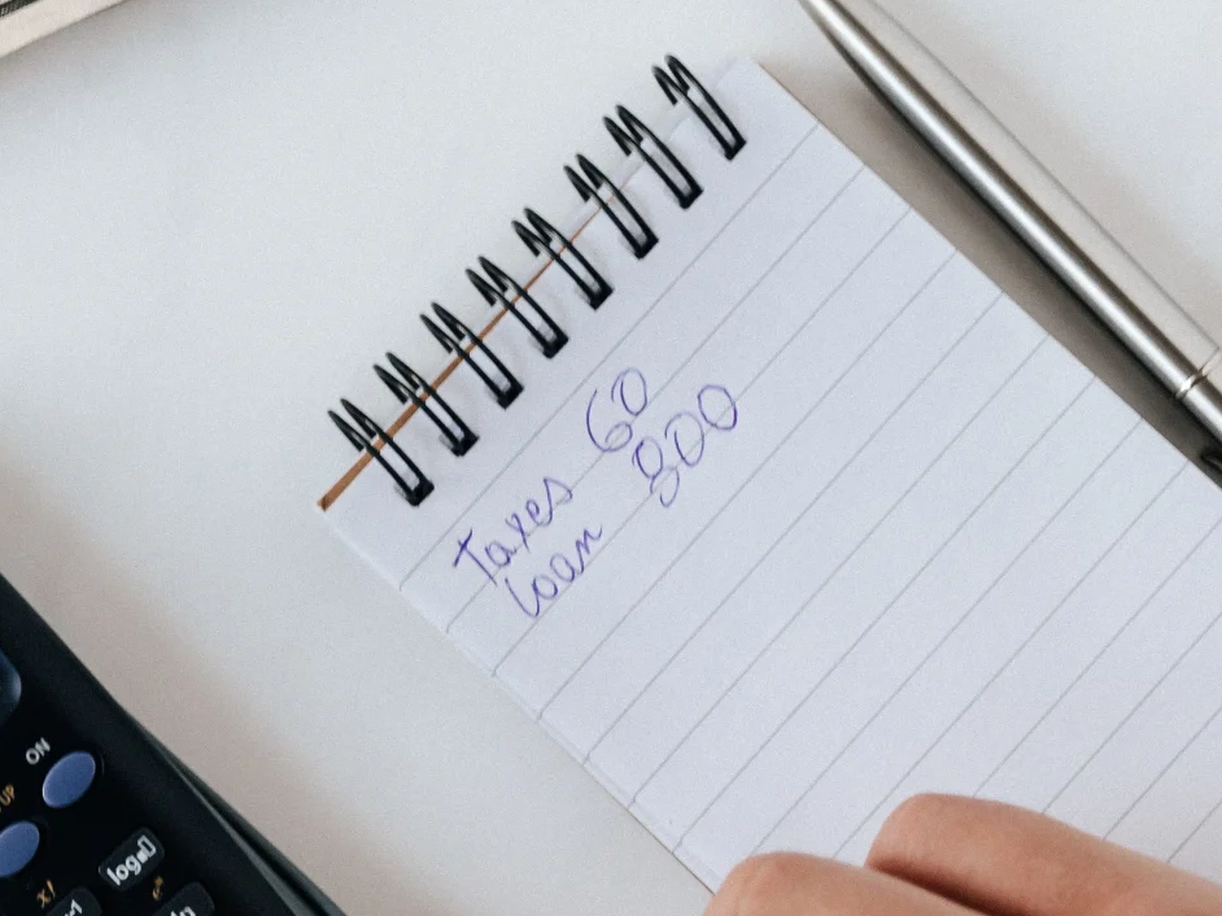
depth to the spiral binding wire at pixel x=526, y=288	412 millimeters.
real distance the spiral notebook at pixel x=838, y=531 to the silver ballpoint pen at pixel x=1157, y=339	47 millimeters.
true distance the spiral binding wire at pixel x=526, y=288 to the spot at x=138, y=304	51 millimeters.
